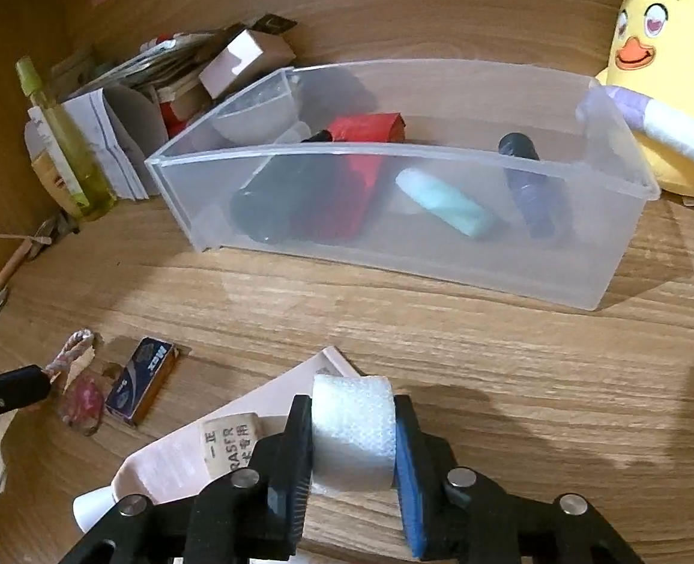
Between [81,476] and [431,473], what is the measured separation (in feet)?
0.605

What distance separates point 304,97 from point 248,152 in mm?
172

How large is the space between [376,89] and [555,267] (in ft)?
0.674

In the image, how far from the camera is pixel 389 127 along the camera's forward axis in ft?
0.846

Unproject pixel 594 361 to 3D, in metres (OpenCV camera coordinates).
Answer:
(0.110, 0.033, 0.135)

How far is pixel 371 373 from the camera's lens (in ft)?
0.516

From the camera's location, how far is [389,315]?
17.7cm

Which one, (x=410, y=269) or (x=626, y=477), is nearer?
(x=626, y=477)

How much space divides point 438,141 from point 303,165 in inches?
6.63

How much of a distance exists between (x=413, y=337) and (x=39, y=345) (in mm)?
292

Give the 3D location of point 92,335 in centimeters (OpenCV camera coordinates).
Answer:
(-17.8, 3.3, 21.3)

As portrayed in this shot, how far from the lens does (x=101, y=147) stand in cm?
30.2

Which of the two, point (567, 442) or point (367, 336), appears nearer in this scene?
point (567, 442)

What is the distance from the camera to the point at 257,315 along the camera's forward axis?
0.640ft

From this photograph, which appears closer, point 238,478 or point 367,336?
point 238,478

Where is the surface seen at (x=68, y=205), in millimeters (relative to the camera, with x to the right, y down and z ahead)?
(-338, -103, 352)

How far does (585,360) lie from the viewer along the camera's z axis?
137 mm

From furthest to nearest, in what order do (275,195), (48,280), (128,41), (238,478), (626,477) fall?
(128,41)
(48,280)
(275,195)
(626,477)
(238,478)

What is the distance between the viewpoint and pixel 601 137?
6.80 inches

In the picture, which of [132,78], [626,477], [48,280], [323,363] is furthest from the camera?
[48,280]

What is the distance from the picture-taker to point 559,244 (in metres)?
0.136

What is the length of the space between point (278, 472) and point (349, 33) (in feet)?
1.258

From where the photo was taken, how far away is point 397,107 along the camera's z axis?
0.277m
